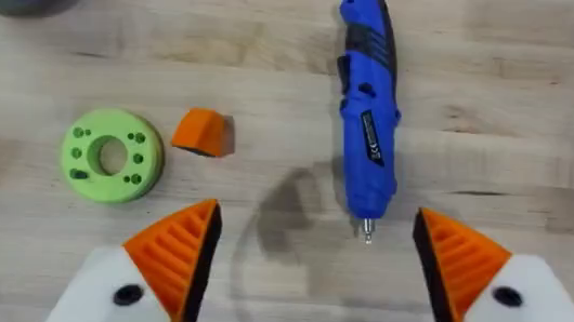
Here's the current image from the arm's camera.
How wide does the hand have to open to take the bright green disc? 92mm
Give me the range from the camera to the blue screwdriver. 347mm
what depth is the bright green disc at 368mm
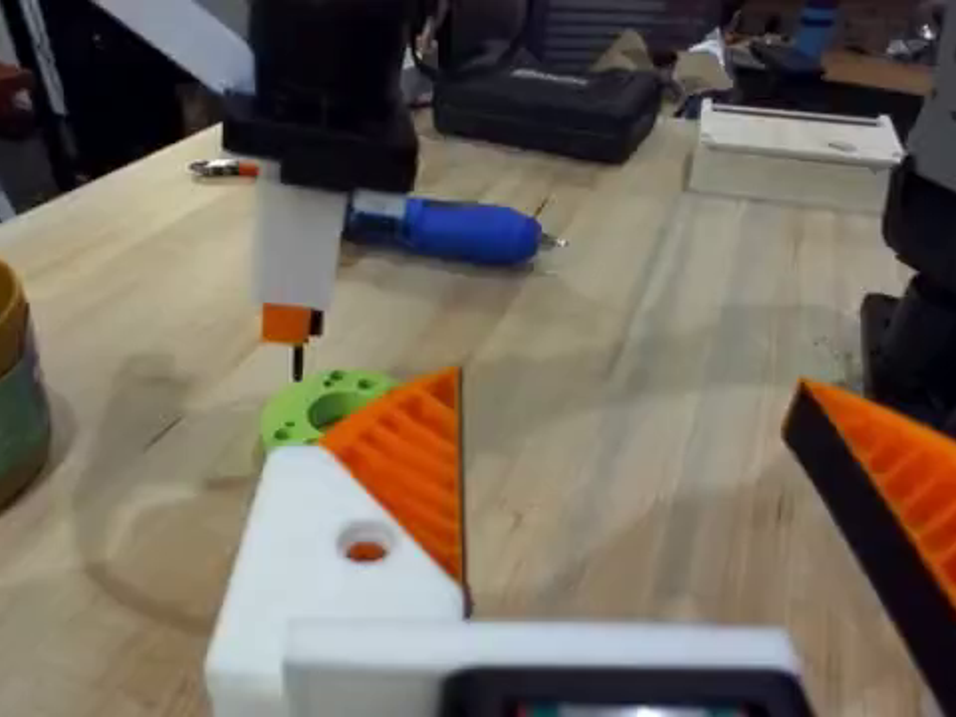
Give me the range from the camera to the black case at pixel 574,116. 762mm
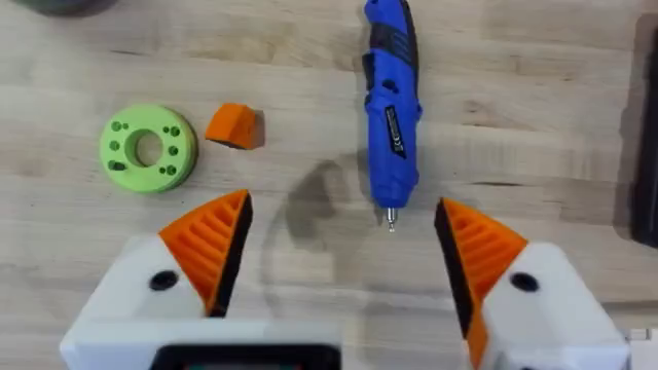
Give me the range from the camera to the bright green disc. 368mm
